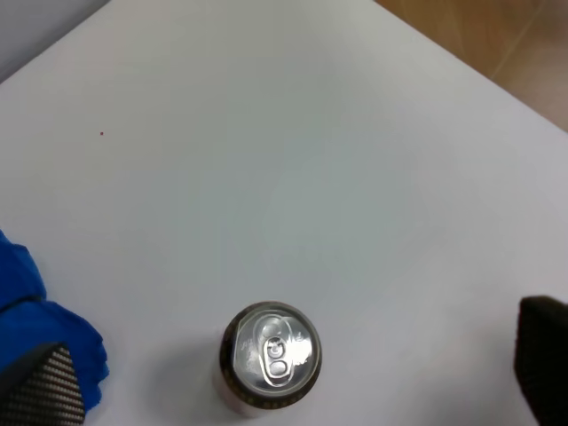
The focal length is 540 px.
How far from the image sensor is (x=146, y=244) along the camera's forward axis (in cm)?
46.7

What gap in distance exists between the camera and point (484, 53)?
1.409m

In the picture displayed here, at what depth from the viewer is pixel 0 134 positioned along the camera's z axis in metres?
0.485

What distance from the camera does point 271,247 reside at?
48.8 centimetres

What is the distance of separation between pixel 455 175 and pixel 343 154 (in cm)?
11.9

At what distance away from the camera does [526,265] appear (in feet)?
1.742

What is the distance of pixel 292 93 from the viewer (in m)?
0.561

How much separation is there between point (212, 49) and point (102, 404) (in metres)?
0.357

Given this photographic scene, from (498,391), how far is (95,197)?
0.392 m

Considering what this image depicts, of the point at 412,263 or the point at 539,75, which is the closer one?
the point at 412,263

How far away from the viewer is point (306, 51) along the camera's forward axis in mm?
587

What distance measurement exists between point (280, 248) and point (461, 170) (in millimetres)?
216

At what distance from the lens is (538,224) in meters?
0.553

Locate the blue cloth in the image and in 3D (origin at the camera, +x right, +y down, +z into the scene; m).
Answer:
(35, 311), at (-0.182, 0.068, 0.391)

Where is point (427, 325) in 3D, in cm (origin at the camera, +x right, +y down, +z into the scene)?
(12.5, 9.8, 48.6)

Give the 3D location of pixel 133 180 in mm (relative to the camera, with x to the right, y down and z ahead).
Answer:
(-141, -32, 490)

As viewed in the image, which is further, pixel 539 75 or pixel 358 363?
pixel 539 75

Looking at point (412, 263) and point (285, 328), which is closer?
point (285, 328)
